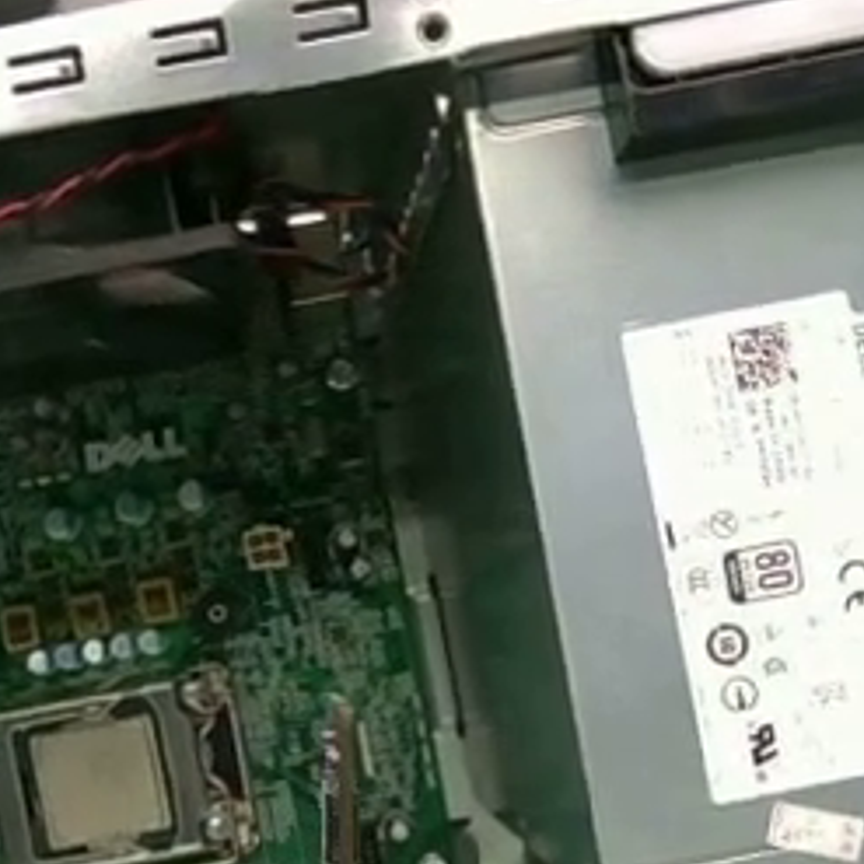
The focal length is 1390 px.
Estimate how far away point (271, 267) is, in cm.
32.8
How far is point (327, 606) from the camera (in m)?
0.37
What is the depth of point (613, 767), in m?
0.22
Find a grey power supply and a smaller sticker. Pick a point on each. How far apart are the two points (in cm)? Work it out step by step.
Grey power supply: pixel (732, 487), depth: about 22.4 cm
Smaller sticker: pixel (802, 830), depth: about 22.3 cm
Difference in the image plane: about 5.6 cm
Depth difference = 22.4 - 22.3 = 0.1 cm
Straight-line distance = sqrt(difference in the image plane^2 + depth difference^2) = sqrt(5.6^2 + 0.1^2) = 5.6 cm
